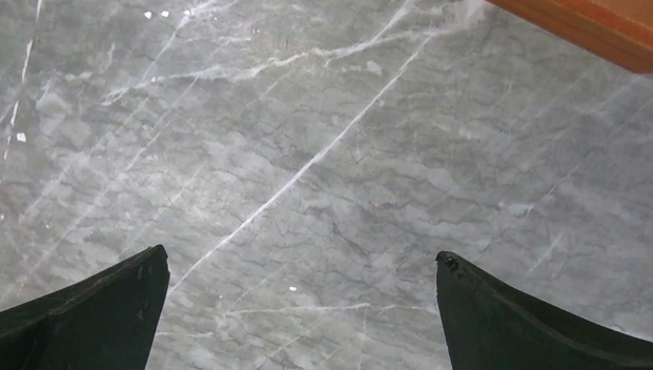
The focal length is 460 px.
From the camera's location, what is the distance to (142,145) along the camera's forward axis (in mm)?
277

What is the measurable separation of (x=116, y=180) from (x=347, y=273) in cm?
15.7

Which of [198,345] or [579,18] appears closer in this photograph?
[579,18]

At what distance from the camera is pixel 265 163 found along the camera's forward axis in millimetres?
264

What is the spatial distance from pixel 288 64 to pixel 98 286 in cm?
17.4

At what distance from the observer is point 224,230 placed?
0.278 meters

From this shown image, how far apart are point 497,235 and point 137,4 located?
23.9 cm

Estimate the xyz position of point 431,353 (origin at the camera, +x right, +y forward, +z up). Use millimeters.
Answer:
(62, 267, -100)

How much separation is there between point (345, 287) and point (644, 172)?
0.166 m

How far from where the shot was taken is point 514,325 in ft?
0.293

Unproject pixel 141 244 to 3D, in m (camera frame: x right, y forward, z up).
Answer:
(-0.120, 0.291, -0.038)

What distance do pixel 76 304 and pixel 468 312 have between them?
0.092m

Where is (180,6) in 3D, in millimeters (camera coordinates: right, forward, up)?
(-82, 255, 99)

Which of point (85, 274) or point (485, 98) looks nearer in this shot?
point (485, 98)

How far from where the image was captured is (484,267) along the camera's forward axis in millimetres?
251

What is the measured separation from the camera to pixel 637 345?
77mm

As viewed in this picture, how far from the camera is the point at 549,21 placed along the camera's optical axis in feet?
0.679

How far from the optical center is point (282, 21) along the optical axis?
247mm

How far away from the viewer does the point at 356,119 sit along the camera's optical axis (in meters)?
0.249

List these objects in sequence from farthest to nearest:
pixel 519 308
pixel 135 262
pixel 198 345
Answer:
pixel 198 345, pixel 135 262, pixel 519 308

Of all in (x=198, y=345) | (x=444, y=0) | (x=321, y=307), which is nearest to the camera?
(x=444, y=0)

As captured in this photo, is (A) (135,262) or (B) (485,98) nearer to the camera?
(A) (135,262)

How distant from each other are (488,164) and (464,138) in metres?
0.019
